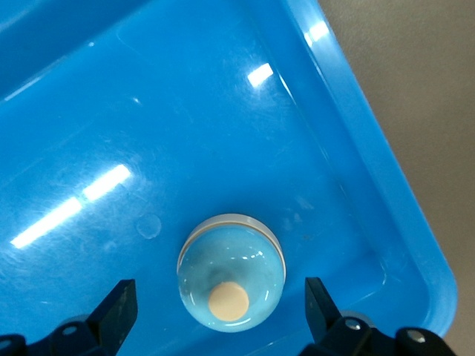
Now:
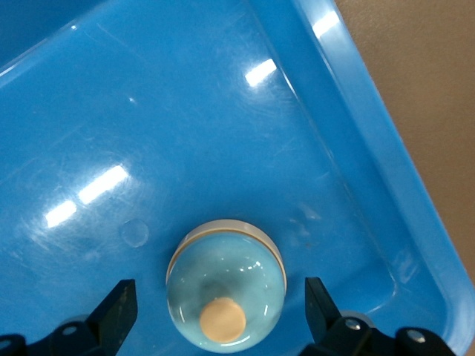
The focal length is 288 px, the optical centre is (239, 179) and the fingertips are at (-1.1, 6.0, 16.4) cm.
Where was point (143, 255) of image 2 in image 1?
[156, 245]
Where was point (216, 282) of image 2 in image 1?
[222, 268]
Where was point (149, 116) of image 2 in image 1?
[161, 118]
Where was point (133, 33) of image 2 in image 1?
[148, 44]
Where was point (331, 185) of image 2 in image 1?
[327, 182]
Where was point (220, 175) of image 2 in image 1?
[227, 173]
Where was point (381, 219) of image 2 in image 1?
[371, 214]
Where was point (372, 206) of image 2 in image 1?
[363, 202]
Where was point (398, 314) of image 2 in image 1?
[387, 299]
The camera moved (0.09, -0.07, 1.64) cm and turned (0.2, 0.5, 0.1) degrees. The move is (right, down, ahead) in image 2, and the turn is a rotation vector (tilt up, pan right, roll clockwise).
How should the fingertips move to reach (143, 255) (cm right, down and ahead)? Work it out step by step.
In image 1: (156, 245)
Lens distortion: small
Corrected for the turn = (156, 245) rotated by (-0.2, -0.5, -0.1) degrees = (153, 246)
Shift in x = 153 - 143 = 10 px
Pixels from centre = 153 - 239 = -86 px
Depth = (focal length × move right - pixels from centre × move ahead) / shift = (288 × 0.09 - (-86) × 1.64) / 10 = (25.92 - (-141.04)) / 10 = 166.96 / 10 = 16.7 cm
Right of the camera = (x - centre x) × depth / focal length = (143 - 239) × 16.7 / 288 = -5.6 cm
Down from the camera = (y - centre y) × depth / focal length = (255 - 179) × 16.7 / 288 = 4.4 cm
Offset = (right, down, depth) - fingertips = (-5.6, 4.4, 16.7) - (-1.1, 6.0, 16.4) = (-4.5, -1.6, 0.3) cm
Between the fingers? maybe
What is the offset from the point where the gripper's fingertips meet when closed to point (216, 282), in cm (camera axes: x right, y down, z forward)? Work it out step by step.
In image 1: (222, 268)
Lens distortion: small
Corrected for the turn = (222, 268) rotated by (-0.2, -0.5, -0.1) degrees = (220, 269)
Shift in y = 269 - 282 = -13 px
Pixels from centre = 269 - 179 = 90 px
Depth = (focal length × move down - pixels from centre × move ahead) / shift = (288 × (-0.07) - 90 × 1.64) / (-13) = (-20.16 - 147.6) / (-13) = -167.76 / (-13) = 12.9 cm
Right of the camera = (x - centre x) × depth / focal length = (216 - 239) × 12.9 / 288 = -1.0 cm
Down from the camera = (y - centre y) × depth / focal length = (282 - 179) × 12.9 / 288 = 4.6 cm
Offset = (right, down, depth) - fingertips = (-1.0, 4.6, 12.9) - (-1.1, 6.0, 16.4) = (0.1, -1.4, -3.5) cm
Between the fingers? maybe
